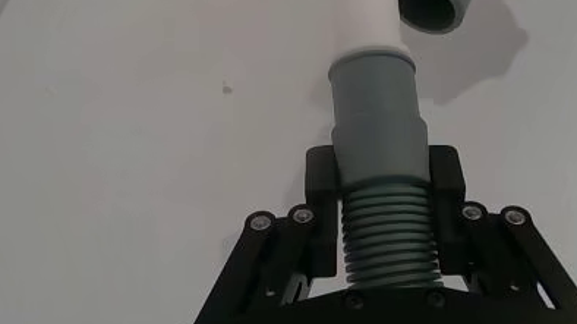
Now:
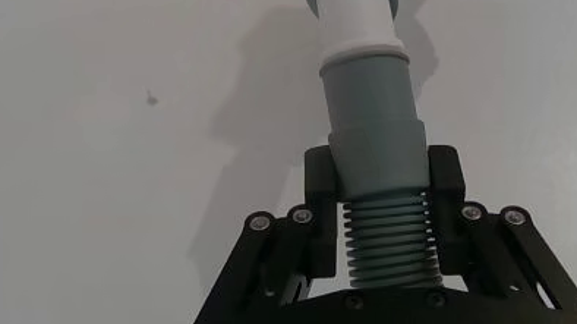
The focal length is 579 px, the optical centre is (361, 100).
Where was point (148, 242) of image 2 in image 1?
[222, 219]
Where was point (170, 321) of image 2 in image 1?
hidden
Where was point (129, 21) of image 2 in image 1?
[208, 13]
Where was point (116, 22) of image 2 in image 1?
[196, 14]
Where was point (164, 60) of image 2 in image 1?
[240, 51]
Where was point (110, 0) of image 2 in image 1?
out of view
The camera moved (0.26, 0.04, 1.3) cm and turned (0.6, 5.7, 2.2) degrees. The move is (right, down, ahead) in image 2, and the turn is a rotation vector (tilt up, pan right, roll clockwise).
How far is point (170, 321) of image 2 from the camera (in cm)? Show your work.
Same point in image 1: hidden, so can't triangulate
Estimated depth ≈ 22.0 cm
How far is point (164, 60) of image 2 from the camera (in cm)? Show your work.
Same point in image 1: (240, 51)
Lens distortion: small
Without the rotation = (240, 51) rotated by (-0.6, -5.7, -2.2) degrees = (177, 62)
Disparity in x = 177 − 164 = 13 px
Pixels from centre = 177 − 361 = -184 px
Depth = (focal length × move right − pixels from centre × move ahead) / disparity = (579 × 0.26 − (-184) × 1.3) / 13 = (150.54 − (-239.2)) / 13 = 389.74 / 13 = 30.0 cm
